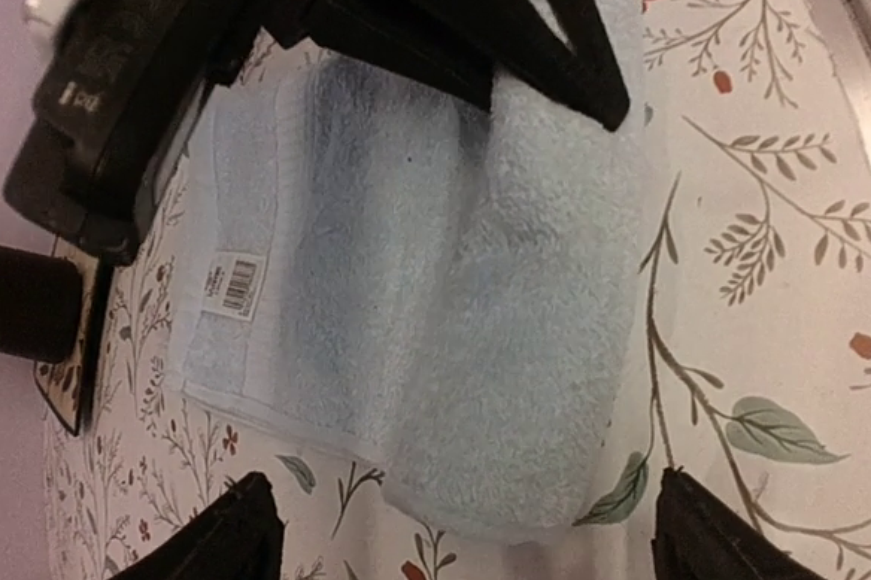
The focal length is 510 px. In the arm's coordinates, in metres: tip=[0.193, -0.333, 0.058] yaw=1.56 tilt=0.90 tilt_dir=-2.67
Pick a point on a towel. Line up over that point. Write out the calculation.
Towel: at (407, 261)
Where the gripper would land: (469, 503)
Gap right in the picture ≈ -0.050 m
Gap up in the picture ≈ 0.070 m
Picture right, in the arm's axes = (cos(yaw), sin(yaw)) = (cos(1.56), sin(1.56)) = (0.011, 1.000)
Picture up, in the arm's axes = (-sin(yaw), cos(yaw)) = (-1.000, 0.011)
Move = gap right × picture right + gap up × picture up = -0.050 × (0.011, 1.000) + 0.070 × (-1.000, 0.011) = (-0.071, -0.049) m
Goal = tip + move = (0.193, -0.333) + (-0.071, -0.049) = (0.122, -0.382) m
Length of the move = √((-0.071)² + (-0.049)²) = 0.086 m
Lined up before moving (within 0.02 m)? 0.086 ≥ 0.02, so no
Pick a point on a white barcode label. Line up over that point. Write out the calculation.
White barcode label: at (236, 276)
Where the gripper would land: (469, 503)
Gap right in the picture ≈ -0.164 m
Gap up in the picture ≈ 0.081 m
Picture right, in the arm's axes = (cos(yaw), sin(yaw)) = (cos(1.56), sin(1.56)) = (0.011, 1.000)
Picture up, in the arm's axes = (-sin(yaw), cos(yaw)) = (-1.000, 0.011)
Move = gap right × picture right + gap up × picture up = -0.164 × (0.011, 1.000) + 0.081 × (-1.000, 0.011) = (-0.083, -0.163) m
Goal = tip + move = (0.193, -0.333) + (-0.083, -0.163) = (0.110, -0.496) m
Length of the move = √((-0.083)² + (-0.163)²) = 0.183 m
Lined up before moving (within 0.02 m)? 0.183 ≥ 0.02, so no
